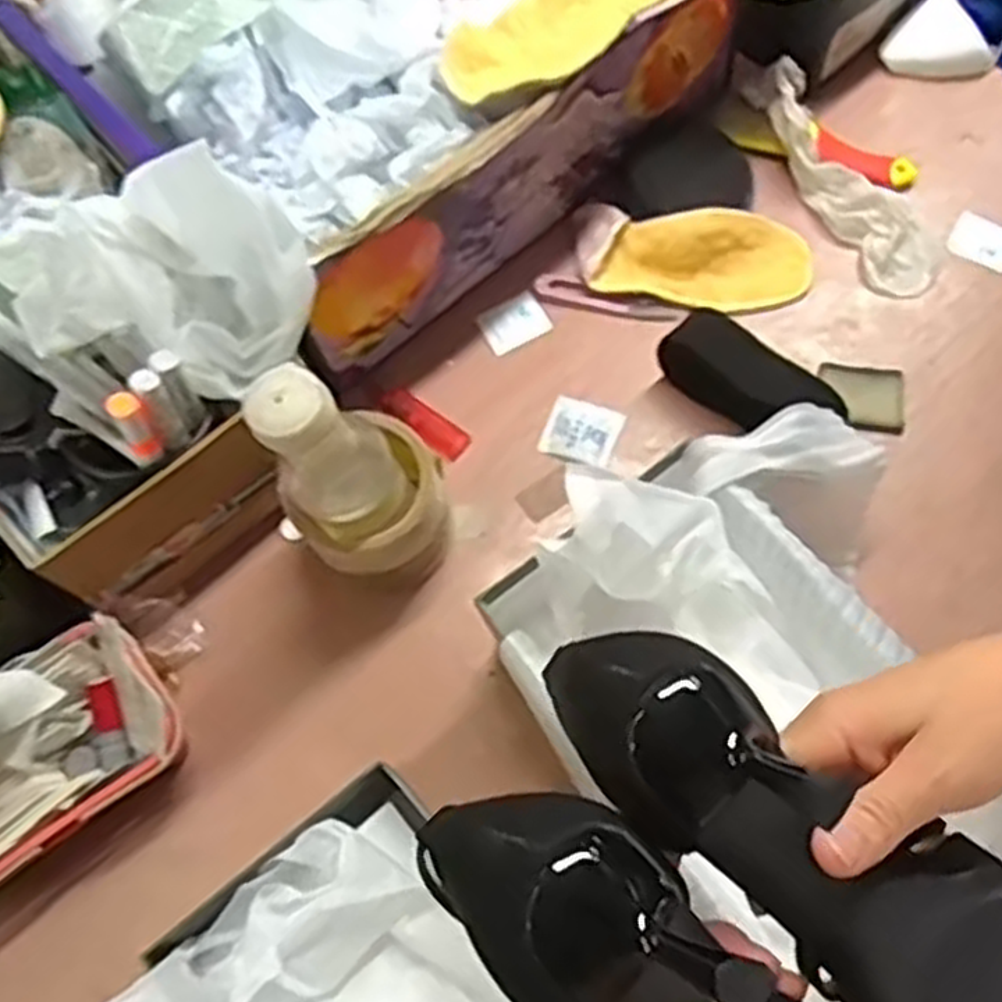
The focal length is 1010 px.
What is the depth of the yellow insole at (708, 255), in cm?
71.9
